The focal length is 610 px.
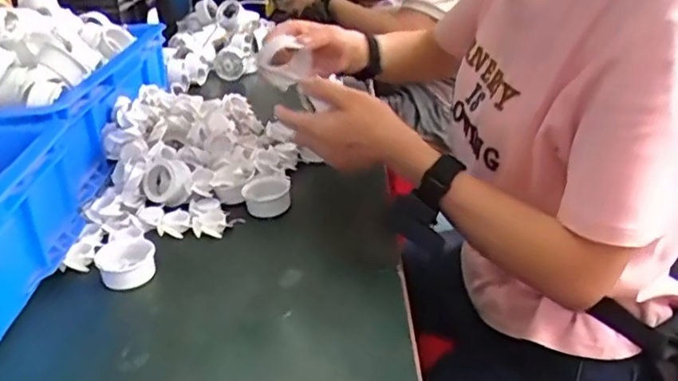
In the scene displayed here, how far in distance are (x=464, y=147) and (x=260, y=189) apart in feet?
0.792

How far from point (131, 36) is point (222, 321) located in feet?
1.744

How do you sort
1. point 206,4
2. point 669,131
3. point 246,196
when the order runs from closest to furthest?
point 669,131, point 246,196, point 206,4

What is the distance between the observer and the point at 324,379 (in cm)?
45.9

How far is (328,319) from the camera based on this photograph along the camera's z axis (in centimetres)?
51.2

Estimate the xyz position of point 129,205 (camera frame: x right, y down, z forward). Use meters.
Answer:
(-0.229, 0.016, 0.671)

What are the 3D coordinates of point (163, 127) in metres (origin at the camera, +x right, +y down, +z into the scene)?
(-0.216, -0.078, 0.755)

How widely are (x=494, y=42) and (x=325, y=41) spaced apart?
0.245 meters

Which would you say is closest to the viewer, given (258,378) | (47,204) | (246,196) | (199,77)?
(258,378)

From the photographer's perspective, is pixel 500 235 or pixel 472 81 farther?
pixel 472 81

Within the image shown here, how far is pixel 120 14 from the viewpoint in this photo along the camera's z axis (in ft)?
3.129

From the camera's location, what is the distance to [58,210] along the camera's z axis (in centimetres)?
61.4

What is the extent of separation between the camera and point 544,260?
1.758 ft

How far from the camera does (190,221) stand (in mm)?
648

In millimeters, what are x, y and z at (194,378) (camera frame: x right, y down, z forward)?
(-113, 147, 479)

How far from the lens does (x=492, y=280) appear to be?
0.717m

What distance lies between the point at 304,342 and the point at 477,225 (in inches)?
7.37

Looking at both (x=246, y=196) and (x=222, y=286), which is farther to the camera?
(x=246, y=196)

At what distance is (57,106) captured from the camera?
62.6 centimetres

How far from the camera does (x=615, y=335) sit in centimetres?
65.6

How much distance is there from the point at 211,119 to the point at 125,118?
4.01 inches

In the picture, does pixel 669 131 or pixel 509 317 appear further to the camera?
pixel 509 317

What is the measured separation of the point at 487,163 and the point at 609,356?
0.819ft
